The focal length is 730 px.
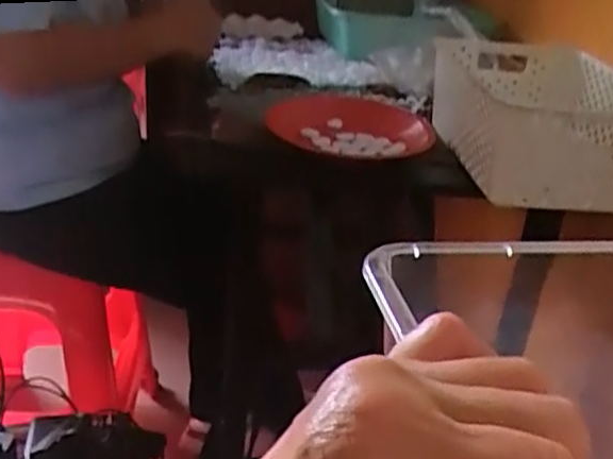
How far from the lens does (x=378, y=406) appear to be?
165 millimetres

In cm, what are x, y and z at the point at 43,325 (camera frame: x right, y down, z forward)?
(-51.7, 18.9, 143.6)

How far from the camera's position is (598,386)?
87.6cm

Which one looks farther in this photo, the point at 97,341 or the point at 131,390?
the point at 131,390

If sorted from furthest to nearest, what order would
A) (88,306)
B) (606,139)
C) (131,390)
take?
(131,390)
(88,306)
(606,139)

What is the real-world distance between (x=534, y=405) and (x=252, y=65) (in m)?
1.24

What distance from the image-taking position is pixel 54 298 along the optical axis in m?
1.13

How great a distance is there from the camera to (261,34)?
1.45 meters

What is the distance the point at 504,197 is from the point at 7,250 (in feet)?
2.41

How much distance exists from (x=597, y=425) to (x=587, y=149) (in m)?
0.36

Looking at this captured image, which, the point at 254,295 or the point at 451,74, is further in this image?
the point at 254,295

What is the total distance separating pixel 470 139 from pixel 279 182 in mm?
252

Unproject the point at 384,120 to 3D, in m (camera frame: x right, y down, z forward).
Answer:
(0.109, -0.151, 1.008)

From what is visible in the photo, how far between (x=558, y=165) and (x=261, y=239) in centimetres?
52.3

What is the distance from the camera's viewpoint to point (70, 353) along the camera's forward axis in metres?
1.29

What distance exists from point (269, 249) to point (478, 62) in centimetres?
43.3

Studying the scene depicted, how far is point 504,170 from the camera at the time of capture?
0.74 m

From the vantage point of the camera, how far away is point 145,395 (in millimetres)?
1567

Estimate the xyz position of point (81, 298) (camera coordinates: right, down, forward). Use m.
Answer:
(-0.346, 0.105, 1.123)

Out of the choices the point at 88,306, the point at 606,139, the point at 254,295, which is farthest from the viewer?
the point at 254,295

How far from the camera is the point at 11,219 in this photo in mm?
1030

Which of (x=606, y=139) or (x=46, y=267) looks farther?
(x=46, y=267)

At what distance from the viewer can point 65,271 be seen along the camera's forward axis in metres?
1.08
